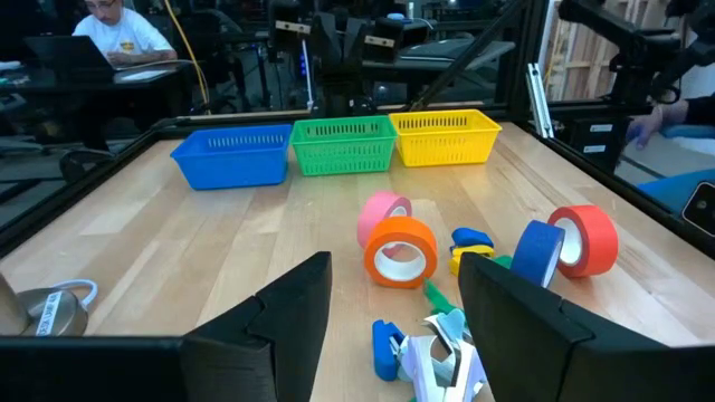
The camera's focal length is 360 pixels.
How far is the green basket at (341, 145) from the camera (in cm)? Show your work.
True size ≈ 13.7 cm
Edges: (294, 148), (393, 143)
Size in the image = √((393 - 294)² + (148 - 143)²) = 99 px
Distance from the camera = focal length · true size / size in the image = 360 · 13.7 / 99 = 49.8 cm
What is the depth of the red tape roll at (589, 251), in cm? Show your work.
True size ≈ 5.9 cm
Edges: (578, 206), (592, 275)
Size in the image = √((592 - 578)² + (275 - 206)²) = 70 px
Distance from the camera = focal length · true size / size in the image = 360 · 5.9 / 70 = 30.3 cm
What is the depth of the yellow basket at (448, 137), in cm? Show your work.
True size ≈ 14.2 cm
Edges: (398, 140), (496, 135)
Size in the image = √((496 - 398)² + (140 - 135)²) = 98 px
Distance from the camera = focal length · true size / size in the image = 360 · 14.2 / 98 = 52.2 cm
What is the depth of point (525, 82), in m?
0.696
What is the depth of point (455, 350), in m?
0.222
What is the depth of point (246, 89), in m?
2.914
